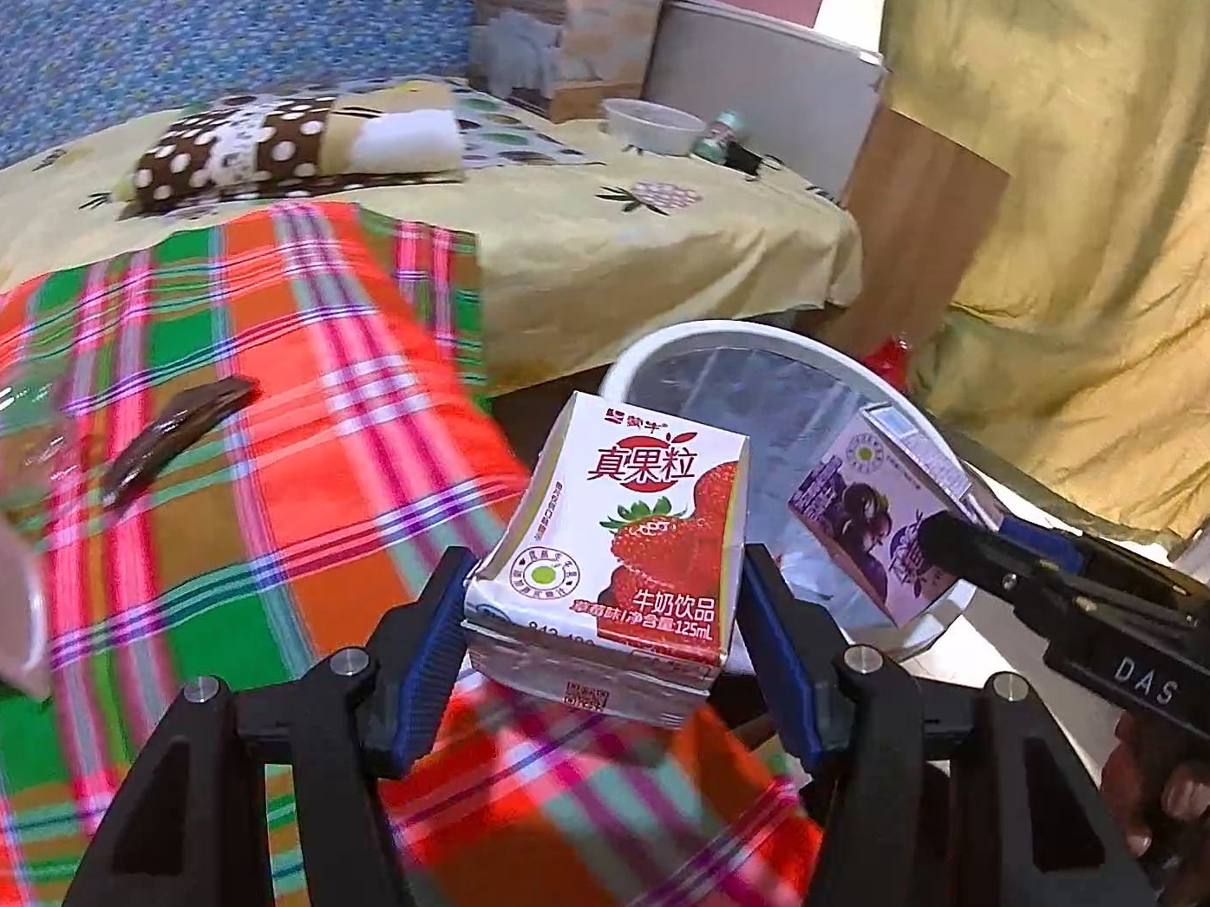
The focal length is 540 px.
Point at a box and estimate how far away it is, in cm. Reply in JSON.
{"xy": [602, 602], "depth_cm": 9.5}
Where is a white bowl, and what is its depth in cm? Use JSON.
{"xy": [655, 127], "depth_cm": 96.3}
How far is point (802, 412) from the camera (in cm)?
38.1
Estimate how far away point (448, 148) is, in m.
0.63
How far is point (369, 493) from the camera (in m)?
0.19
